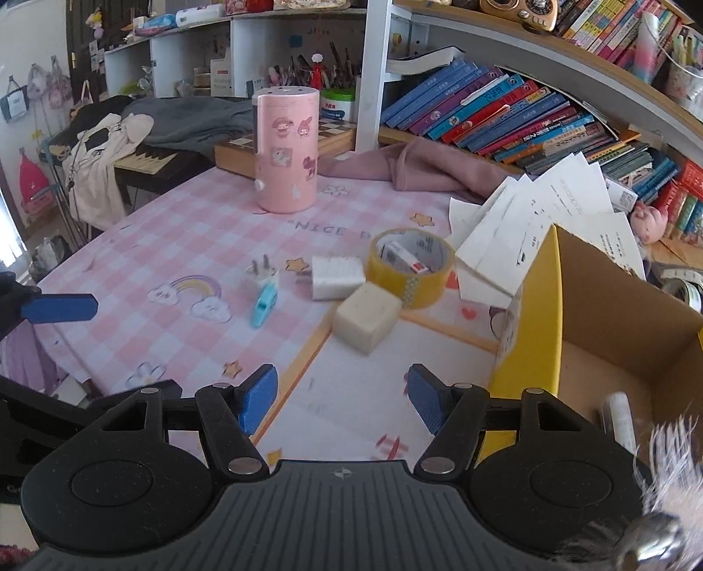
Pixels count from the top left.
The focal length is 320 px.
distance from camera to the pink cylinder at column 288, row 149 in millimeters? 373 mm
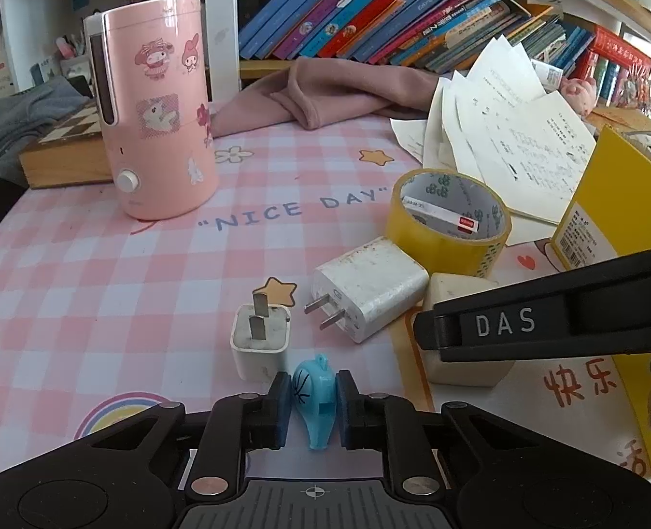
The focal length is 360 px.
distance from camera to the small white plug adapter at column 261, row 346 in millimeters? 152 mm
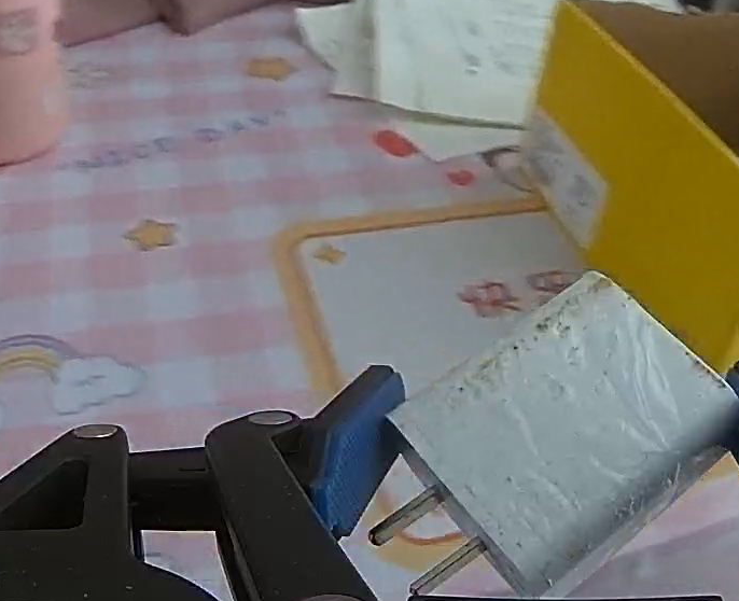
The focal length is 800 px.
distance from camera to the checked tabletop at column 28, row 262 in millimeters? 403 mm
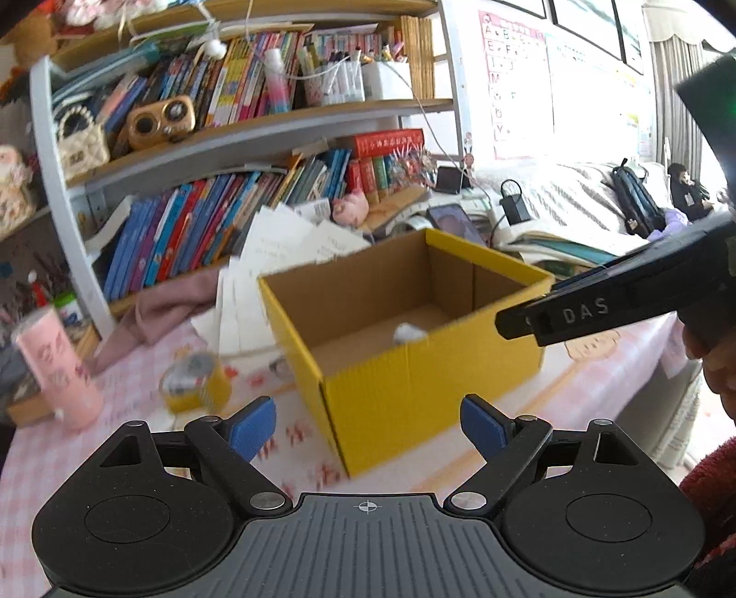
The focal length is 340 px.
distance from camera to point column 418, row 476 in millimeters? 272 mm
